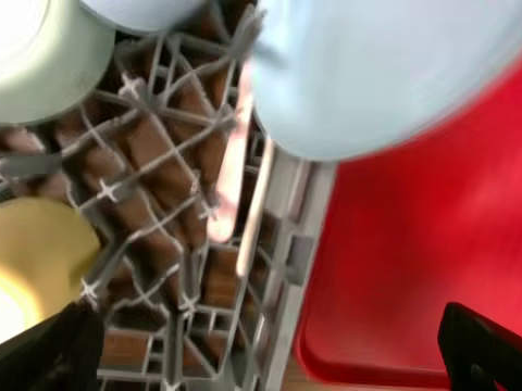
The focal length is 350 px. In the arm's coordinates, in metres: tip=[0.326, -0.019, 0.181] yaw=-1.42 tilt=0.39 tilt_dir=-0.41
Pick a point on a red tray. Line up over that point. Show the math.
Red tray: pixel (464, 212)
Where the gripper would land: (222, 218)
Offset right in the picture ≈ 0.235 m
Offset up in the picture ≈ -0.009 m
Picture right, in the arm's axes = (cos(yaw), sin(yaw)) = (cos(-1.42), sin(-1.42)) = (0.150, -0.989)
Picture up, in the arm's axes = (-sin(yaw), cos(yaw)) = (0.989, 0.150)
Move = offset right * picture right + offset up * picture up = 0.235 * (0.150, -0.989) + (-0.009) * (0.989, 0.150) = (0.026, -0.234) m
Target = tip + move = (0.326, -0.019) + (0.026, -0.234) = (0.352, -0.253) m
Length of the move = sqrt(0.026^2 + (-0.234)^2) = 0.235 m
Lined up before moving (within 0.02 m)? 0.235 >= 0.02, so no
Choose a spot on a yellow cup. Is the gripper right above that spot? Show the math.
Yellow cup: pixel (1, 280)
Where the gripper would land: (222, 218)
Offset right in the picture ≈ -0.099 m
Offset up in the picture ≈ -0.009 m
Picture right, in the arm's axes = (cos(yaw), sin(yaw)) = (cos(-1.42), sin(-1.42)) = (0.150, -0.989)
Picture up, in the arm's axes = (-sin(yaw), cos(yaw)) = (0.989, 0.150)
Move = offset right * picture right + offset up * picture up = -0.099 * (0.150, -0.989) + (-0.009) * (0.989, 0.150) = (-0.024, 0.097) m
Target = tip + move = (0.326, -0.019) + (-0.024, 0.097) = (0.302, 0.078) m
Length of the move = sqrt((-0.024)^2 + 0.097^2) = 0.100 m
Lined up (within 0.02 m)? 0.100 >= 0.02, so no
